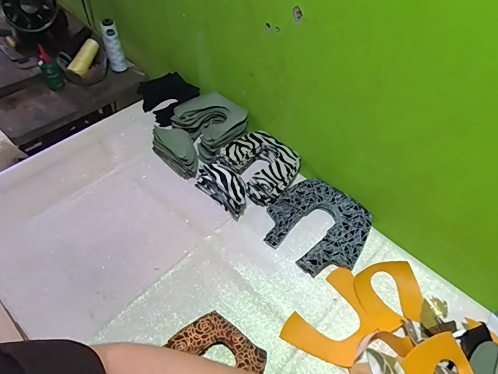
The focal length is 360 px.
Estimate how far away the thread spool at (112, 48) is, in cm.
97.0
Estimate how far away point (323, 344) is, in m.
0.592
